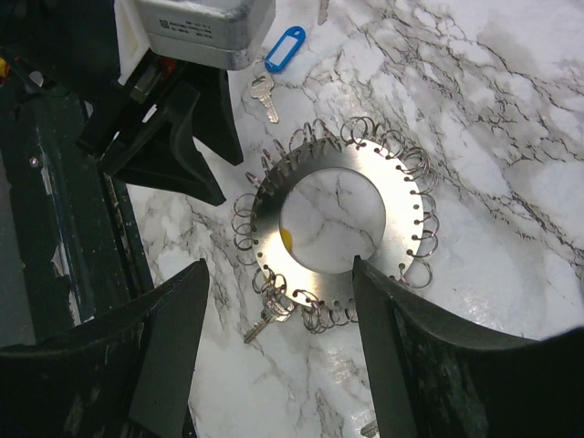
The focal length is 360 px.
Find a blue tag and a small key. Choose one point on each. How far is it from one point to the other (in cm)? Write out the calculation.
Blue tag: pixel (293, 38), depth ~ 32.6 cm
Small key: pixel (262, 86), depth ~ 33.0 cm
Gap across the image ~ 5.1 cm
Depth gap = 33.0 - 32.6 = 0.4 cm
Total distance = sqrt(gap across the image**2 + depth gap**2) = sqrt(5.1**2 + 0.4**2) = 5.1 cm
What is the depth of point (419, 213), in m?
0.265
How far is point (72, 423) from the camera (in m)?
0.062
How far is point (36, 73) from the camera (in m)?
0.430
